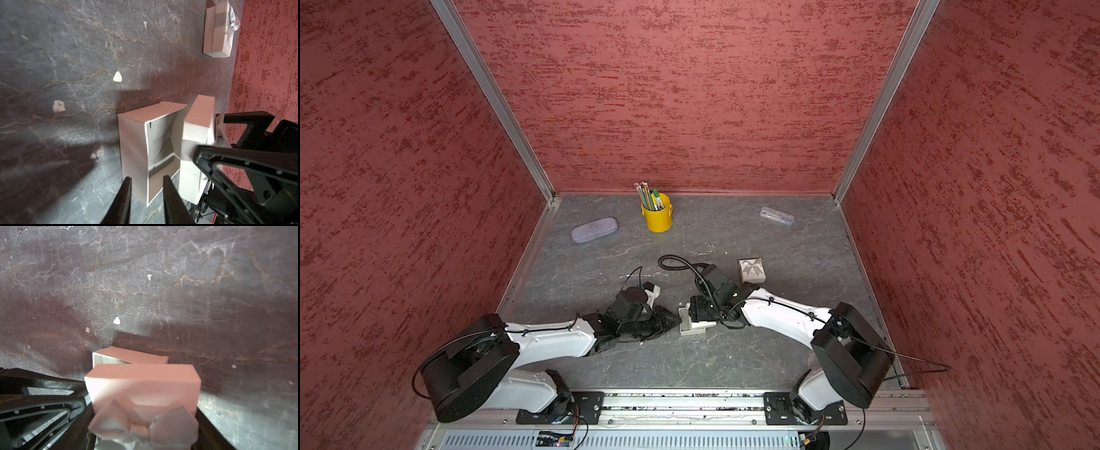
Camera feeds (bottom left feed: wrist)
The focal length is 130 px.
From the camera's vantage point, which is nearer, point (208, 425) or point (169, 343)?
point (208, 425)

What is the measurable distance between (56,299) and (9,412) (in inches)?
5.74

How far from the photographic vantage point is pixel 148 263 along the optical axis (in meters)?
0.131

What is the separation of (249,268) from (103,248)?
0.149m

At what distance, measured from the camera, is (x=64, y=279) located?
6.66 inches

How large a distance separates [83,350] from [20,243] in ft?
0.670

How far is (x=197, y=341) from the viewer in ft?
0.413

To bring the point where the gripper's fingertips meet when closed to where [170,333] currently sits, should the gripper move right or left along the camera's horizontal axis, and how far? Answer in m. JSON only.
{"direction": "right", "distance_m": 0.028}

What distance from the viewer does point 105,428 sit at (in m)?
0.071

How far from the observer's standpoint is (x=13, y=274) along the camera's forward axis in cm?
20.5

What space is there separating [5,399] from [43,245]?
0.201 meters

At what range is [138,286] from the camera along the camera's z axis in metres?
0.137

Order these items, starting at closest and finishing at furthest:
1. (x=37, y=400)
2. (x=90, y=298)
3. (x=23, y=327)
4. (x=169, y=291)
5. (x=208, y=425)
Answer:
(x=208, y=425), (x=37, y=400), (x=169, y=291), (x=90, y=298), (x=23, y=327)

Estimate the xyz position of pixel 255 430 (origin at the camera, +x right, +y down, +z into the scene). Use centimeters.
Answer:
(9.3, 7.6, 12.0)

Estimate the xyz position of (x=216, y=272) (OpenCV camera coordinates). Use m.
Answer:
(0.059, -0.054, 0.115)

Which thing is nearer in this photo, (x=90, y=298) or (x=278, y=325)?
(x=278, y=325)

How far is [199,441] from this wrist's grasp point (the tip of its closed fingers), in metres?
0.041

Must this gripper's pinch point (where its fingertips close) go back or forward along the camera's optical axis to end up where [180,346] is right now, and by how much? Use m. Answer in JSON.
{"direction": "forward", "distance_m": 0.035}

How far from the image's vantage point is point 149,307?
0.136m

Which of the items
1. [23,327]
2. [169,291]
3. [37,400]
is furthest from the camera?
[23,327]

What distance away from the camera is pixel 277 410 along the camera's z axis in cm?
11.3

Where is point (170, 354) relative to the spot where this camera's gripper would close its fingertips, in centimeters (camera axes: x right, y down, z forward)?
(2.9, -3.3, 3.9)

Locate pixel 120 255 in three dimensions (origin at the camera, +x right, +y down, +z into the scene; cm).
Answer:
(-3.2, -8.8, 13.9)

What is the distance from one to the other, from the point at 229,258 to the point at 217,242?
17mm

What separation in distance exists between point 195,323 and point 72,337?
0.545 feet

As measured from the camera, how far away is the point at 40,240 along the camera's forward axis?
0.575 feet

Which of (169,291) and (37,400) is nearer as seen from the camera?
(37,400)
